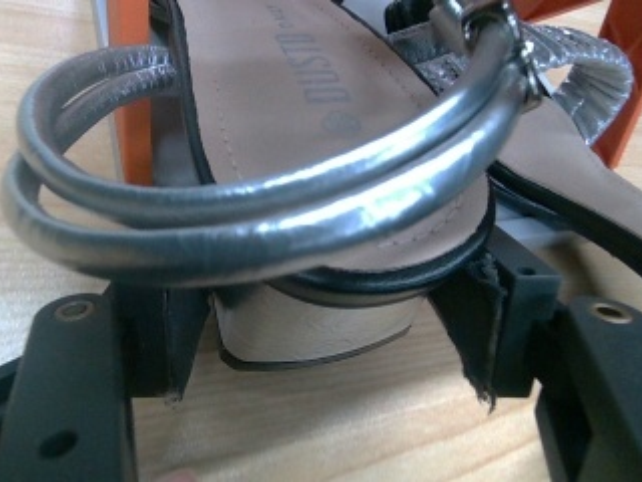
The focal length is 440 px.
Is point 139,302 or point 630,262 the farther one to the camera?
point 630,262

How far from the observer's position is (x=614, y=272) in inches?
8.45

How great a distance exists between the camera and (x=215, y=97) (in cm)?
8.9

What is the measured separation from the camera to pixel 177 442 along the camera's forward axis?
0.104m

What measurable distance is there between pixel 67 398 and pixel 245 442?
0.220 ft

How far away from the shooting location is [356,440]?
123 millimetres

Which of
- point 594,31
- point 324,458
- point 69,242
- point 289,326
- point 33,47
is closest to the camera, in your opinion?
point 69,242

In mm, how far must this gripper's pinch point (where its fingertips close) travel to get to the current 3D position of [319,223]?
56

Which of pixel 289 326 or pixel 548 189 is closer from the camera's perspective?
pixel 289 326

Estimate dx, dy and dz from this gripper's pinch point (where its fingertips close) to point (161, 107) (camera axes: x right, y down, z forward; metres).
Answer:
(-0.049, -0.042, 0.014)

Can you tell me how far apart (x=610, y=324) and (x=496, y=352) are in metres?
0.018

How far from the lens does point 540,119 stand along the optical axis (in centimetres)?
21.2

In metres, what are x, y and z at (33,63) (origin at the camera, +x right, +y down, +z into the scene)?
(-0.097, -0.060, 0.139)

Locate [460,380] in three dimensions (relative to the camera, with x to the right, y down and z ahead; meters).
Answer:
(0.046, 0.046, 0.147)

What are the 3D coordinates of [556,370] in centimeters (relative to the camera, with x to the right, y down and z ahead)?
(3.9, 2.1, 7.4)

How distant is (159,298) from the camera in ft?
0.239

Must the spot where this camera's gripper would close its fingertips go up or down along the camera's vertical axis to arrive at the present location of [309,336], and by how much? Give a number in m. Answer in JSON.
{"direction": "down", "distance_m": 0.017}

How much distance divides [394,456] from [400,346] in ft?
0.110

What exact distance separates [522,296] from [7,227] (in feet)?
0.407

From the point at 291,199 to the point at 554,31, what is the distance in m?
0.172

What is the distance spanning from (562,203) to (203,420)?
15.2cm

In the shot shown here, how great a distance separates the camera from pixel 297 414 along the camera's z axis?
11.9cm

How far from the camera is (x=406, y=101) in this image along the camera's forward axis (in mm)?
97

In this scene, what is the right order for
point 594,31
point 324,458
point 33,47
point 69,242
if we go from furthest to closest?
point 594,31 > point 33,47 > point 324,458 > point 69,242

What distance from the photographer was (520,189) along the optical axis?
178 millimetres

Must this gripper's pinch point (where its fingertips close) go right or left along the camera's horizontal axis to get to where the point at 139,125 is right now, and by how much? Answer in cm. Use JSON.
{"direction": "left", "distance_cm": 4.4}

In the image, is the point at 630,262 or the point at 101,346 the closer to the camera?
the point at 101,346
